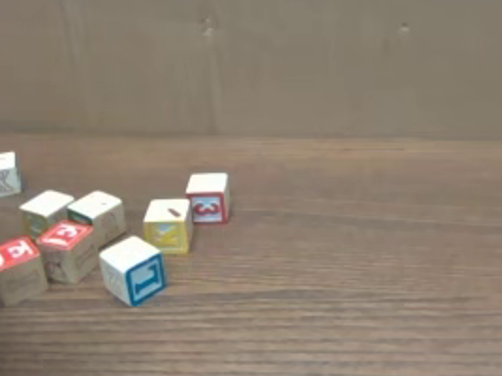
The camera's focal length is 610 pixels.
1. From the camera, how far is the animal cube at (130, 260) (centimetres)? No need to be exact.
Looks like 40 centimetres.
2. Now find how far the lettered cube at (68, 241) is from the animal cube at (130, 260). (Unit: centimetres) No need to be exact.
Looks like 6 centimetres.
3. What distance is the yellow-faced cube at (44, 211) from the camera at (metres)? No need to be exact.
Roughly 0.46 metres from the viewpoint.
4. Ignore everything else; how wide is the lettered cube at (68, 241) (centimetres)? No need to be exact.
It's about 4 centimetres across.
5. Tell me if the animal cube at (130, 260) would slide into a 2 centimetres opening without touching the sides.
No
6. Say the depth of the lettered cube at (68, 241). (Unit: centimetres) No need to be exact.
Approximately 42 centimetres.
